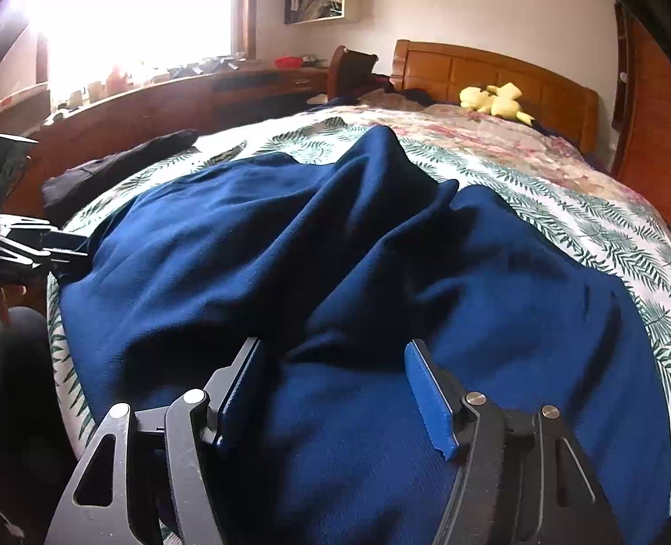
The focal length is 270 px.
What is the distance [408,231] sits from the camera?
17.5 centimetres

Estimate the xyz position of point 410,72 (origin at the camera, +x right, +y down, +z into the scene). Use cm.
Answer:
(51.2, -136.8, 145.3)

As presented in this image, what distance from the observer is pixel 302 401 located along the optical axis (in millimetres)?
112

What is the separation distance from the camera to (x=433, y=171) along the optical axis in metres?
0.42

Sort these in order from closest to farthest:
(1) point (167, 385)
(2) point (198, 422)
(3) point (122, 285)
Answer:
(2) point (198, 422) → (1) point (167, 385) → (3) point (122, 285)

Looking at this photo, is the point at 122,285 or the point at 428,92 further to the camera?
the point at 428,92

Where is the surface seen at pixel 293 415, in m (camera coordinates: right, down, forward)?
(-0.018, 0.062, 0.105)

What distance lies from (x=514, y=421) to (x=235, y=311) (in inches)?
5.02

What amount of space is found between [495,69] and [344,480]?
2.01 m

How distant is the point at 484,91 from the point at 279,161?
158.0cm

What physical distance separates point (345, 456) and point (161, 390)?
0.09m

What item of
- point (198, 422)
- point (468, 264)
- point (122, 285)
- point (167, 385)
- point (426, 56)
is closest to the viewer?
point (198, 422)

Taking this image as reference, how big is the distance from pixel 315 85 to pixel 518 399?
79.53 inches

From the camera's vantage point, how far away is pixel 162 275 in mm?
136

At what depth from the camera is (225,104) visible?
1.12m

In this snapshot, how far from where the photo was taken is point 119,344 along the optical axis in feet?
0.33

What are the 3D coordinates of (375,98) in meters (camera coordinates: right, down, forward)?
(0.227, -0.976, 1.297)

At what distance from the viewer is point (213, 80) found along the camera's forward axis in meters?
1.00

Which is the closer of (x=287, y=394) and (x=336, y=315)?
(x=287, y=394)

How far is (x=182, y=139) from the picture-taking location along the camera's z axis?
44.3 cm

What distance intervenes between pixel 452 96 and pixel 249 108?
125.6cm

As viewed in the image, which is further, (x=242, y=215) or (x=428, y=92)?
(x=428, y=92)

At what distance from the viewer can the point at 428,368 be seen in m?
0.10
